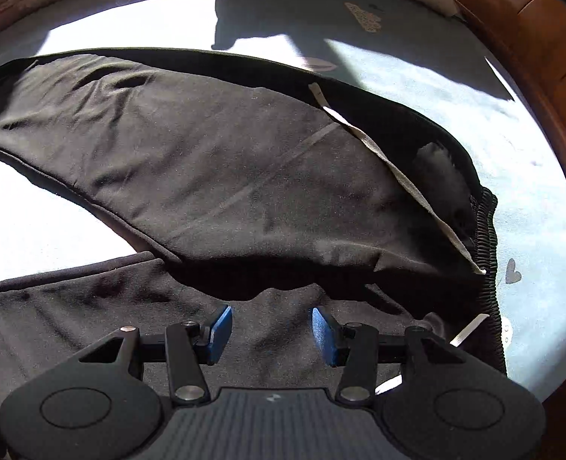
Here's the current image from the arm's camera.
From where the picture was taken, the ribbed waistband near 491,252 is about 0.238 m away.
Measured point to point, the ribbed waistband near 491,252 and the surface at 276,53 are 0.358 m apart.
The distance between the lens and the surface at 291,246 is 0.218 m.
Going straight from the surface at 403,232 to the surface at 291,246 covers 0.113 m.
Seen from the camera, the surface at 403,232 lies at a depth of 0.250 m.
From where the picture was taken, the surface at 276,53 is about 0.328 m away.
